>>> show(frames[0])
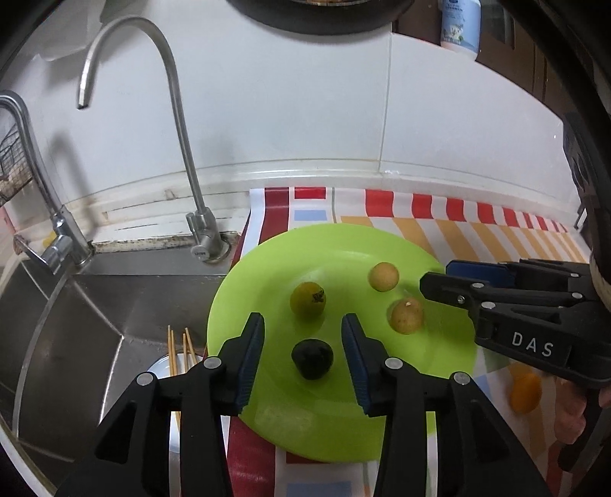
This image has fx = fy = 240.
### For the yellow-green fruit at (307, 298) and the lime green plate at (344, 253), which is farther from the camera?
The lime green plate

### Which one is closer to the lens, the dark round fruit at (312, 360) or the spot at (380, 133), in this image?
The dark round fruit at (312, 360)

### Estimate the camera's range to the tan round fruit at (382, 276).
~195 mm

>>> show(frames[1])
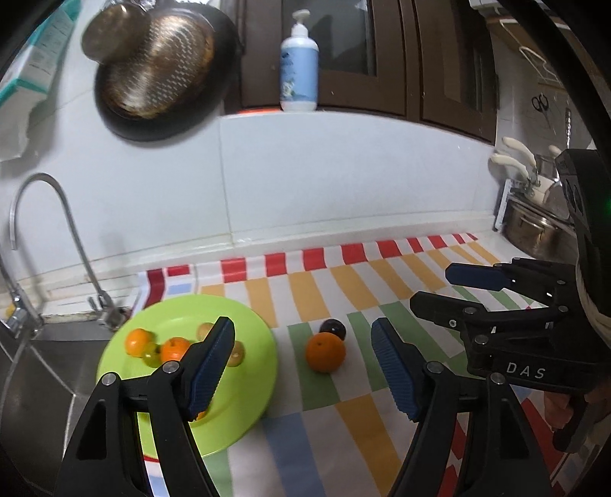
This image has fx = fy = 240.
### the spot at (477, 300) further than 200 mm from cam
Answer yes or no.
Yes

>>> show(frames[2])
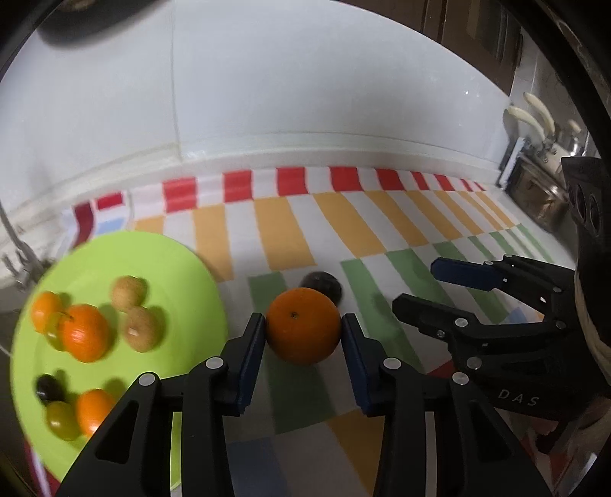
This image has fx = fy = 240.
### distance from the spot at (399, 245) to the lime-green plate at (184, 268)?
~199 mm

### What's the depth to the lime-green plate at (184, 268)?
~156 mm

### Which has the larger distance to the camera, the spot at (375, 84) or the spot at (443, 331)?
The spot at (375, 84)

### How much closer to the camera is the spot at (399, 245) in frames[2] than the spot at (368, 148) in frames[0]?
56 mm

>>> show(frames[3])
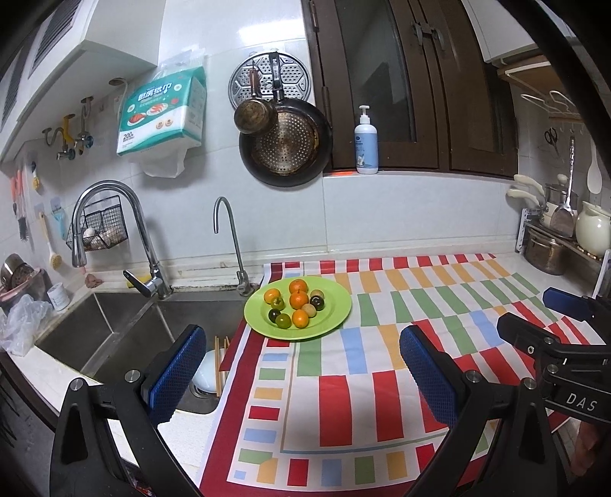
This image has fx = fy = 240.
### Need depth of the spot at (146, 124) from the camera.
~408 mm

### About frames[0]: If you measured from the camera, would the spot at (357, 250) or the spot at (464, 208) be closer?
The spot at (357, 250)

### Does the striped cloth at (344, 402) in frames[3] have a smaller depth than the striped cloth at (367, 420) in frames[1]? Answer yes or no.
No

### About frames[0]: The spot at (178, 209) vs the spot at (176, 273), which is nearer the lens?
The spot at (176, 273)

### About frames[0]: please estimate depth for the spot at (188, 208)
~316 mm

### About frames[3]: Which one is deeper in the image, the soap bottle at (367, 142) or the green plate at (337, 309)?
The soap bottle

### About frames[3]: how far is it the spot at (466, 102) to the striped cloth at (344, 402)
~877 mm

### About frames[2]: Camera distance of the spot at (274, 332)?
~107 mm

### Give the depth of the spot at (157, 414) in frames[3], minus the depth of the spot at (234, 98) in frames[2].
-148 mm

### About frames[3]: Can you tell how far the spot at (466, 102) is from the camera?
~493 mm

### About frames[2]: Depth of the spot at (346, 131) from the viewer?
~280 mm

